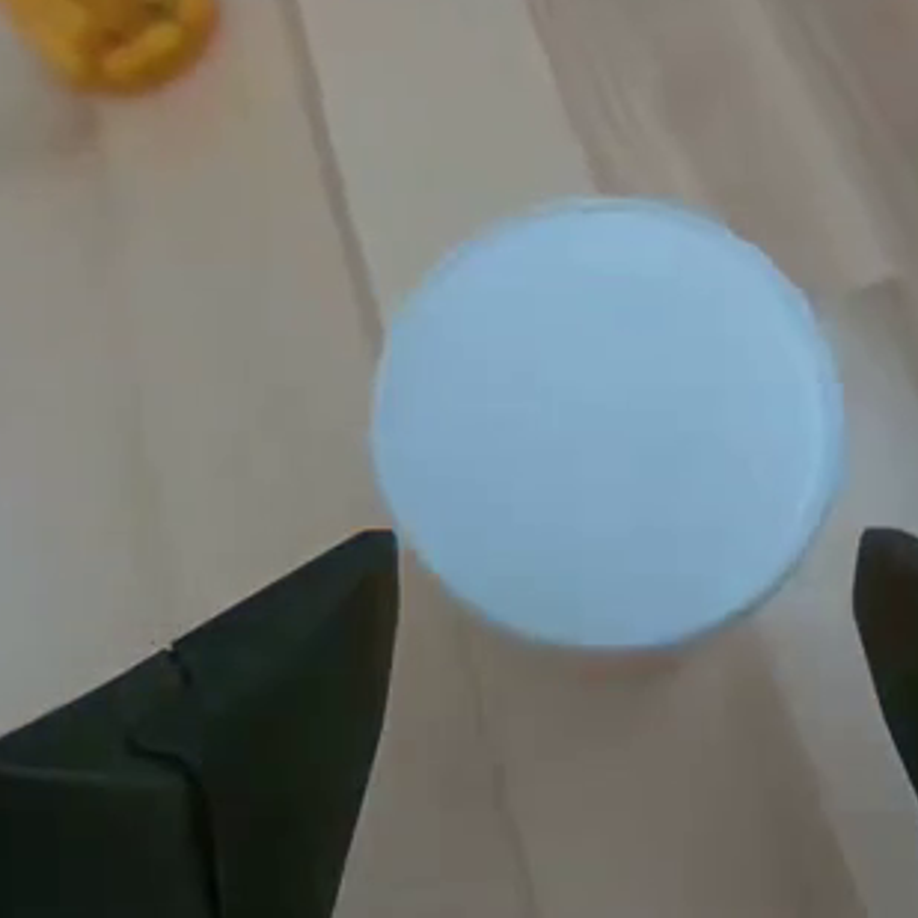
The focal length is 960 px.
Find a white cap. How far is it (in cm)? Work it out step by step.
Pixel: (610, 426)
Endpoints: (375, 423), (842, 423)
Size in the image = 842 - 375 = 467 px
Physical size ≈ 4.3 cm
Distance = focal length * physical size / size in the image = 960 * 4.3 / 467 = 8.8 cm
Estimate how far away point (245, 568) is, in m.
0.155
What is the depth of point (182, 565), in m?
0.156
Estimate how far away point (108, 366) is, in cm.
16.9
